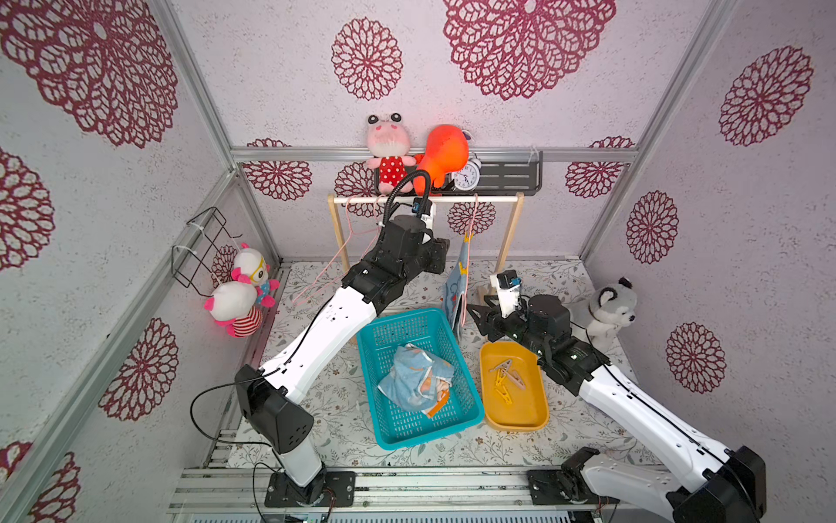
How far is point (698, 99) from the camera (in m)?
0.79
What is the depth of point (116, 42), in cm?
60.6
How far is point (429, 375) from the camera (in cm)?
86.4
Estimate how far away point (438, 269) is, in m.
0.66
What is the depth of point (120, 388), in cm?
61.7
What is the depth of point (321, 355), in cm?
46.8
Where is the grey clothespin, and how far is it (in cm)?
(505, 365), 94.8 cm
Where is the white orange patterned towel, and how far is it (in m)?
(443, 387), 0.891 m
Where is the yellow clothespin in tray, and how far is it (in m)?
(503, 392), 0.893 m
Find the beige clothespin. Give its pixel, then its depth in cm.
(513, 375), 92.0 cm
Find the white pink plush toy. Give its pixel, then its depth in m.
(232, 306), 0.868 m
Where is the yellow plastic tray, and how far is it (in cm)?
(514, 387), 90.5 cm
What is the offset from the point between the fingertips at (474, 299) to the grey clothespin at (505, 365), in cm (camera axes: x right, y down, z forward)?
12.5, 19.7, 20.0
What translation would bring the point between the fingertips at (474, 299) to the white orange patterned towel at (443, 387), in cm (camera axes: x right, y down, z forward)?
-6.1, 24.6, 14.3
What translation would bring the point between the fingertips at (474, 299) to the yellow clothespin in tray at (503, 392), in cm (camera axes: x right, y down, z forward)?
10.4, 26.0, 14.5
